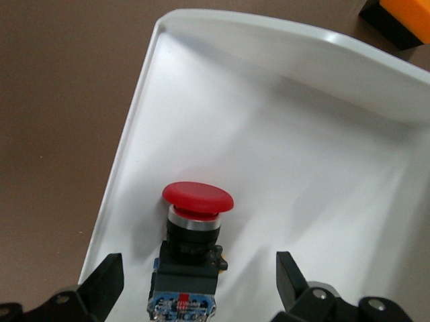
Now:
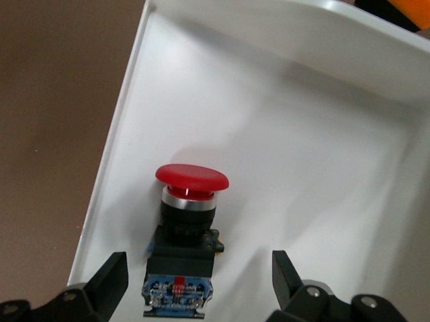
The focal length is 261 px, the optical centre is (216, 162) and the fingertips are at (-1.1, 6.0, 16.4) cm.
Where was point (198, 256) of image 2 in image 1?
[202, 274]
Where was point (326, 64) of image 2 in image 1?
[324, 84]
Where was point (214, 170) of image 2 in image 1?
[219, 188]
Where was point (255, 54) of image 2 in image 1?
[255, 71]
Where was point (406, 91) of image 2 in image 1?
[405, 112]
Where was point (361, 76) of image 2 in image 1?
[360, 97]
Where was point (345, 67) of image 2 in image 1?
[344, 88]
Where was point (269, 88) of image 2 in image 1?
[265, 103]
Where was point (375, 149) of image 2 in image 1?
[375, 159]
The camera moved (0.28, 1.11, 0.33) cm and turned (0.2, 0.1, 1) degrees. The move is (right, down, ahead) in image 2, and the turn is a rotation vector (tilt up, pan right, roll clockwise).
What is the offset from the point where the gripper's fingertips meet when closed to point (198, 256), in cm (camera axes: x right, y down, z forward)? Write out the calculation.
Same point in image 1: (202, 274)
Lens distortion: small
Without the rotation = (202, 274) rotated by (-0.2, -0.1, -1) degrees = (203, 275)
Shift in y = 275 - 256 = 19 px
Pixels from centre = 275 - 162 = 113 px
Depth = (focal length × move down - pixels from centre × move ahead) / shift = (261 × 1.11 - 113 × 0.33) / 19 = (289.71 - 37.29) / 19 = 252.42 / 19 = 13.3 cm
Right of the camera = (x - centre x) × depth / focal length = (198 - 216) × 13.3 / 261 = -0.9 cm
Down from the camera = (y - centre y) × depth / focal length = (256 - 162) × 13.3 / 261 = 4.8 cm
From the fingertips = (right, down, depth) - fingertips = (-0.9, 4.8, 13.3) - (-1.1, 6.0, 16.4) = (0.2, -1.2, -3.1) cm
Is that point where the fingertips would close? maybe
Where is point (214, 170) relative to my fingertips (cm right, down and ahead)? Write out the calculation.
Same point in image 1: (219, 188)
Lens distortion: small
Without the rotation = (219, 188) rotated by (-0.2, -0.1, -1) degrees = (219, 189)
Shift in y = 189 - 170 = 19 px
Pixels from centre = 189 - 162 = 27 px
Depth = (focal length × move down - pixels from centre × move ahead) / shift = (261 × 1.11 - 27 × 0.33) / 19 = (289.71 - 8.91) / 19 = 280.8 / 19 = 14.8 cm
Right of the camera = (x - centre x) × depth / focal length = (214 - 216) × 14.8 / 261 = -0.1 cm
Down from the camera = (y - centre y) × depth / focal length = (170 - 162) × 14.8 / 261 = 0.5 cm
From the fingertips = (right, down, depth) - fingertips = (-0.1, 0.5, 14.8) - (-1.1, 6.0, 16.4) = (1.0, -5.5, -1.6) cm
Is that point where the fingertips would close? no
